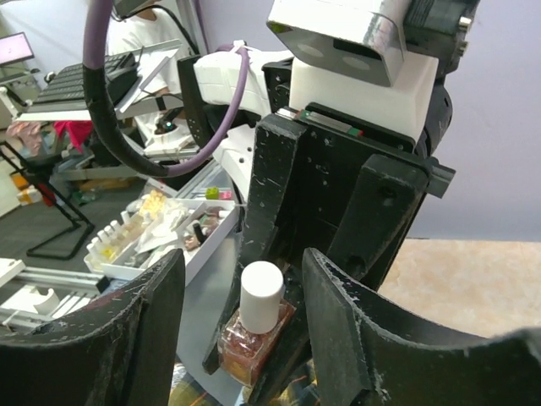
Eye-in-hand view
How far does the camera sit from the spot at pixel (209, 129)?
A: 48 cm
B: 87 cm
A: 48 cm

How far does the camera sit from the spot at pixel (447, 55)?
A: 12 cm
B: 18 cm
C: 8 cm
A: 12 cm

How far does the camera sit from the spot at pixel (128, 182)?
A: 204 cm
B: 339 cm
B: 339 cm

